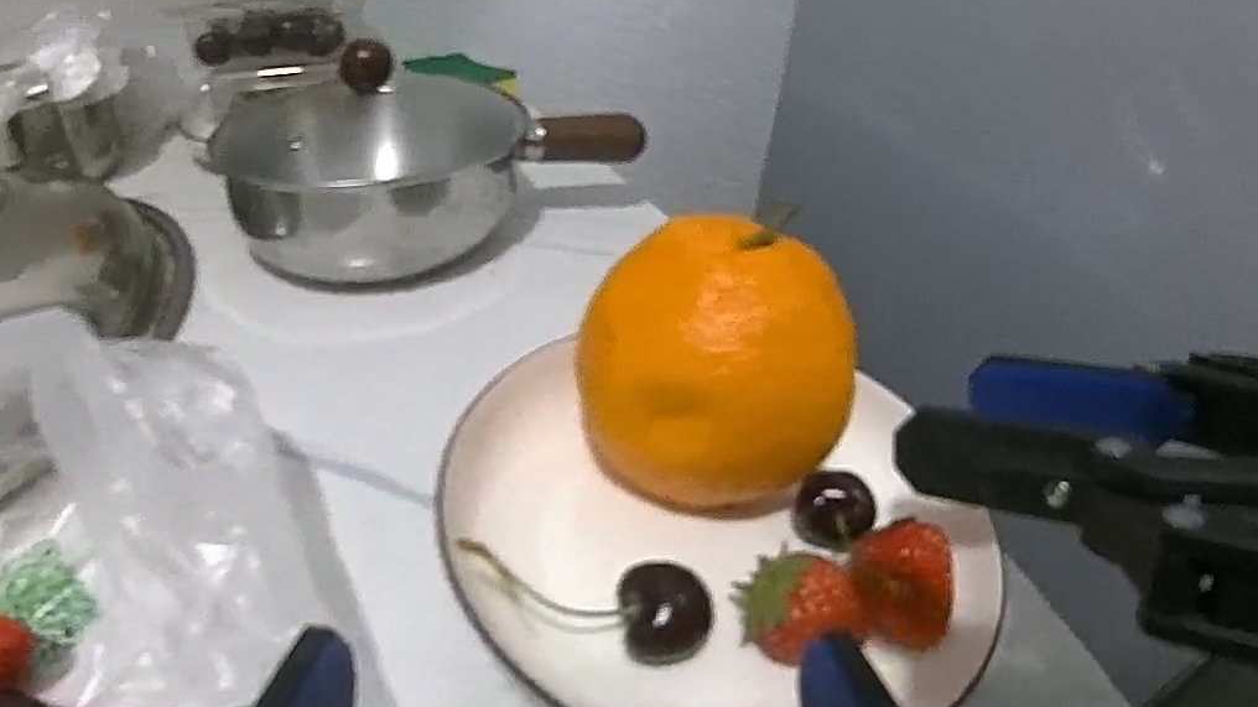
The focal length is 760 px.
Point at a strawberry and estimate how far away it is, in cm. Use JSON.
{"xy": [798, 597], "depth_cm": 20.2}
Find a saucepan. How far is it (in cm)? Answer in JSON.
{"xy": [351, 188], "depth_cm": 30.3}
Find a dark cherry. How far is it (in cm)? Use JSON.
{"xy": [832, 507], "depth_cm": 24.0}
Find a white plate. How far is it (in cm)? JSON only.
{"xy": [523, 484], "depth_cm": 25.8}
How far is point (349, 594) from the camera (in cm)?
23.5
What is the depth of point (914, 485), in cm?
14.8
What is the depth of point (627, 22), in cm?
64.2
